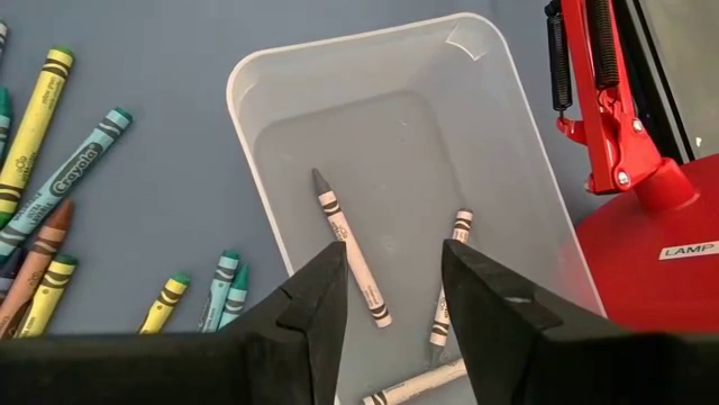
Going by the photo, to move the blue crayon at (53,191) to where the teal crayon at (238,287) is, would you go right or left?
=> right
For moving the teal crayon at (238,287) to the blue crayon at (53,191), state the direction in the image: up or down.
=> up
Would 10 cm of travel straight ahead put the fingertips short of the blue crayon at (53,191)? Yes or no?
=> no
